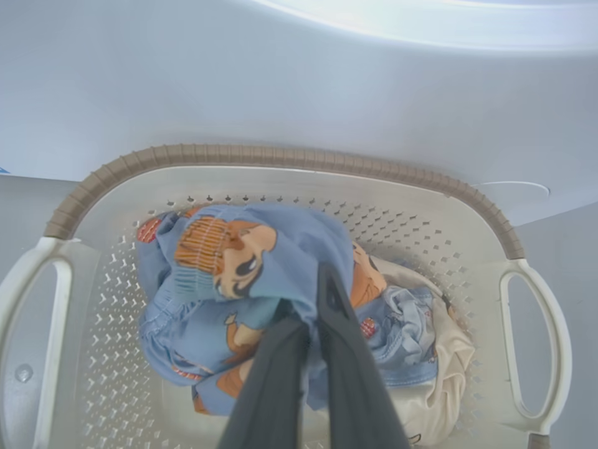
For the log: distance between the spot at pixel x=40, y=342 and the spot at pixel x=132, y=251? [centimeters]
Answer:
16.6
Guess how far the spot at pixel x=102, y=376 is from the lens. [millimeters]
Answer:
195
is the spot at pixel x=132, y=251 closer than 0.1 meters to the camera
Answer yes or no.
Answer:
no
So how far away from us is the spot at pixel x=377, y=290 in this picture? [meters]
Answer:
0.266
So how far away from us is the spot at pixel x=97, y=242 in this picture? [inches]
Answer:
7.1
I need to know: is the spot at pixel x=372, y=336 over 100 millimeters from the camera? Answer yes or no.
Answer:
yes
